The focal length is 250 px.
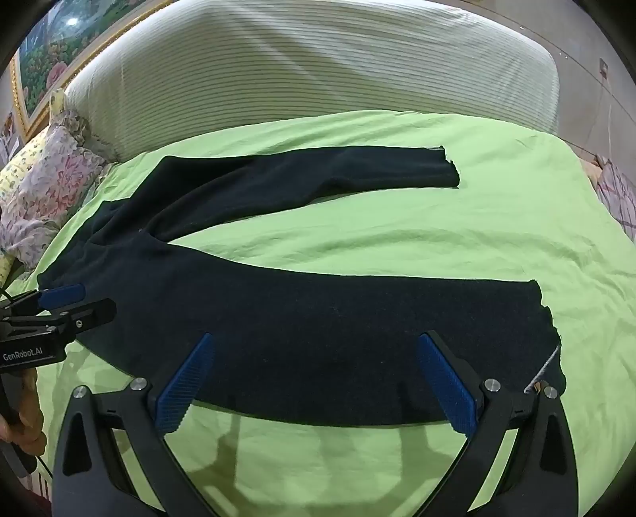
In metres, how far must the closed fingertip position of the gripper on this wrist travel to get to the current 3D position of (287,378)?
0.075

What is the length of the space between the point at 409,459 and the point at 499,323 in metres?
0.142

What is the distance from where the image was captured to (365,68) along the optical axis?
352mm

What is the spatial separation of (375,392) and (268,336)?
0.097 metres

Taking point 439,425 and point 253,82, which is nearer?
point 439,425

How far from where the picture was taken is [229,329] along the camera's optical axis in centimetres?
20.3

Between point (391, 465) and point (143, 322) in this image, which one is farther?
point (143, 322)

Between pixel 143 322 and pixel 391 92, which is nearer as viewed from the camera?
pixel 143 322

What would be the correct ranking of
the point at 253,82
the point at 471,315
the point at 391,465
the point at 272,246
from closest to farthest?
the point at 391,465 < the point at 471,315 < the point at 272,246 < the point at 253,82

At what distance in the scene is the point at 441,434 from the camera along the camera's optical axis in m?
0.134

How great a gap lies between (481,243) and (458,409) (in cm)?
22.8

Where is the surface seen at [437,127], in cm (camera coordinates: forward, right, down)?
(37.1, 23.4, -26.1)

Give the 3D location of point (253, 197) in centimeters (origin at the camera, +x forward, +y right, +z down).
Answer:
(29.5, -7.7, -8.3)

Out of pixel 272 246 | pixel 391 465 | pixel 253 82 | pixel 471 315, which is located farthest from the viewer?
pixel 253 82

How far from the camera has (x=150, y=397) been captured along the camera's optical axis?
0.062 m

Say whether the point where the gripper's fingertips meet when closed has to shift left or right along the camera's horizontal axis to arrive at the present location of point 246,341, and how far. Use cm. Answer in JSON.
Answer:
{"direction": "left", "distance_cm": 5.9}

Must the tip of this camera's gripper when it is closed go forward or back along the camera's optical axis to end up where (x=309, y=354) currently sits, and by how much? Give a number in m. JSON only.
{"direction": "forward", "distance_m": 0.055}

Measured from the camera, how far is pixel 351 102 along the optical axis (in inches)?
16.13

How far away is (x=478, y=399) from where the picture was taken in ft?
0.201

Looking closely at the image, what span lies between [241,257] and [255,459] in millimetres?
195

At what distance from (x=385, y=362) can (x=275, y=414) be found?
0.095 m

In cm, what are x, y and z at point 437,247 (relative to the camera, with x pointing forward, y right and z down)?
(23.7, 13.1, -1.7)

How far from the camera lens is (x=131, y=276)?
0.804 feet

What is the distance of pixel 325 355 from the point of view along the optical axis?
0.600 feet

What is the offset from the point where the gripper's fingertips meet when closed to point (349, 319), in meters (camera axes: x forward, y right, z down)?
(0.066, 0.028, 0.009)

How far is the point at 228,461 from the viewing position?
13.4 centimetres

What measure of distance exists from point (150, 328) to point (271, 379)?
144 millimetres
